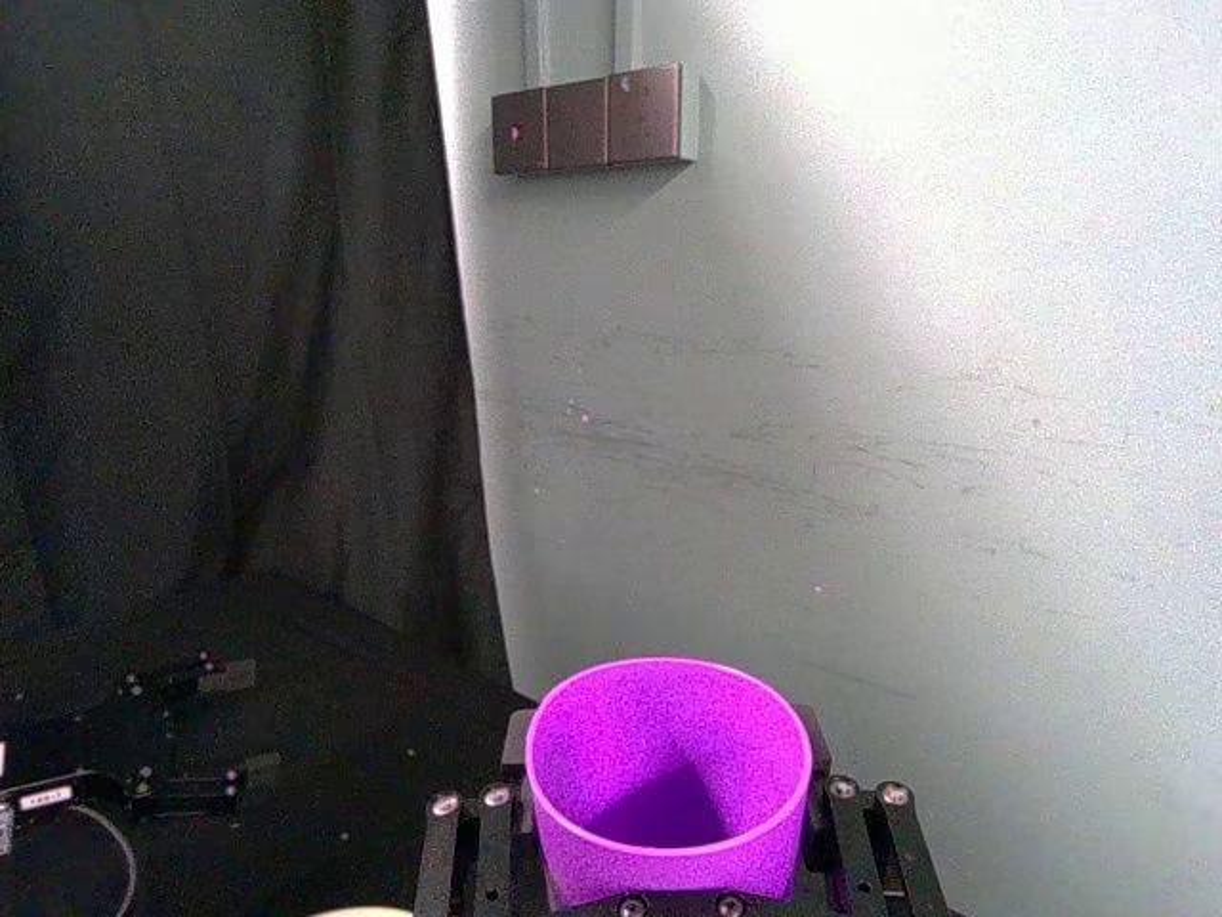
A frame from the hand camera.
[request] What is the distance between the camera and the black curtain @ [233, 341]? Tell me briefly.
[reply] Estimated at 86.4 cm.
